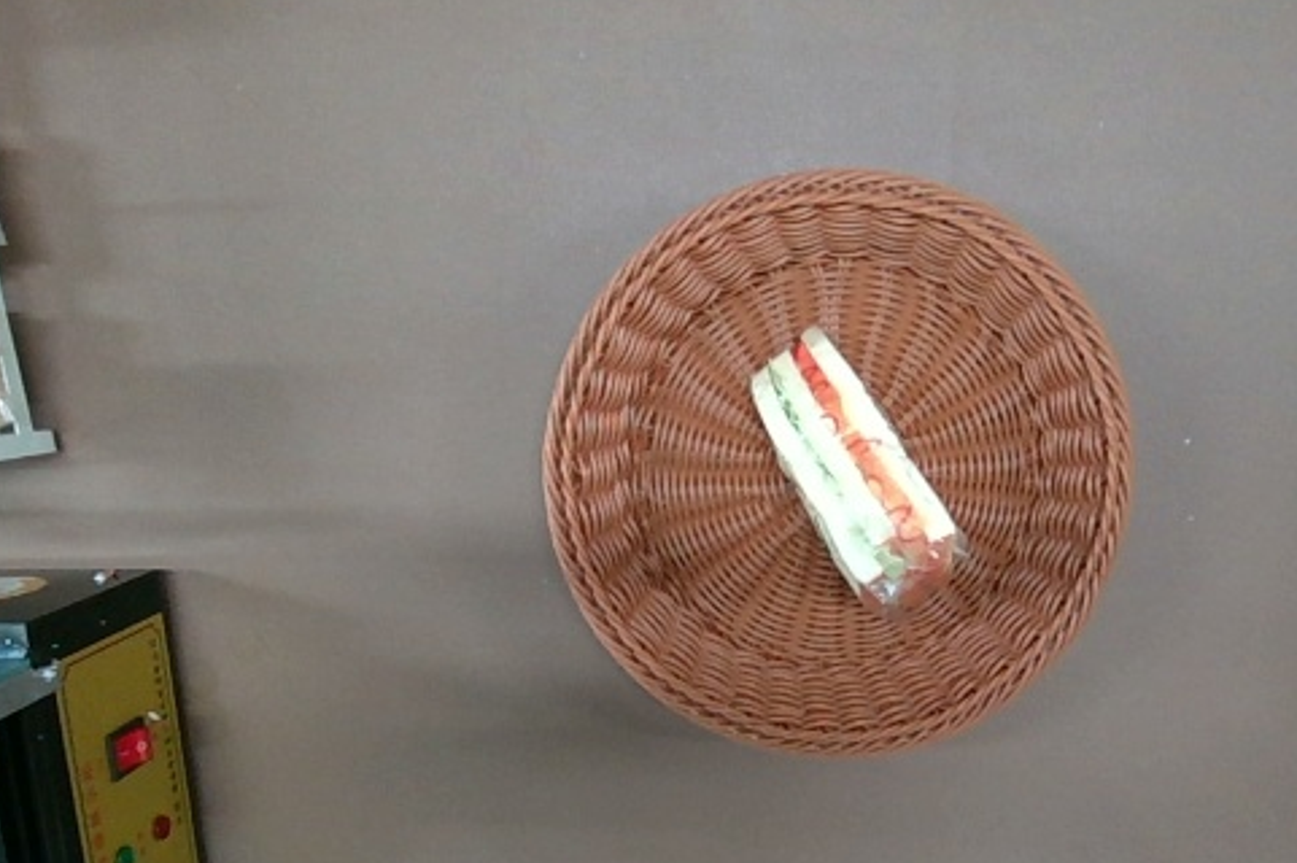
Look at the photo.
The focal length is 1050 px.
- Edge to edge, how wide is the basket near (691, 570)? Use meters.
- About 0.293 m, judging by the image.
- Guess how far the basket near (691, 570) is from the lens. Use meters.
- 0.576 m.
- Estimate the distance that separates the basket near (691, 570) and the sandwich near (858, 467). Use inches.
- About 5.5 in.
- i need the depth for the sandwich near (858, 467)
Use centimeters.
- Somewhere near 47.4 cm.
